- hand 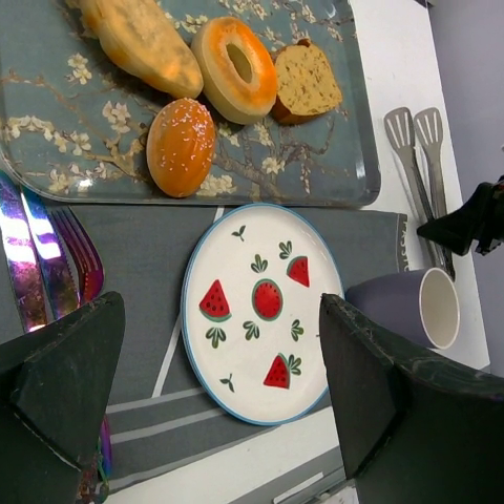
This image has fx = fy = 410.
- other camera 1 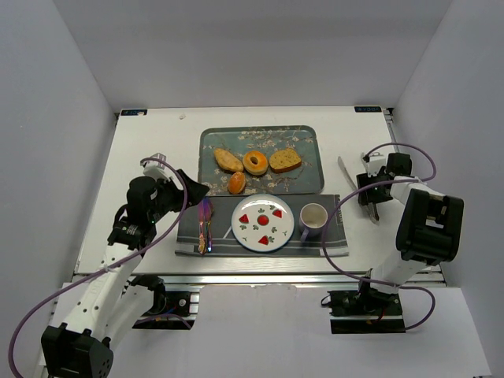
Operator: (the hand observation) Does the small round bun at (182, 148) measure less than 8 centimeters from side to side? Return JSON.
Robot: {"value": true}
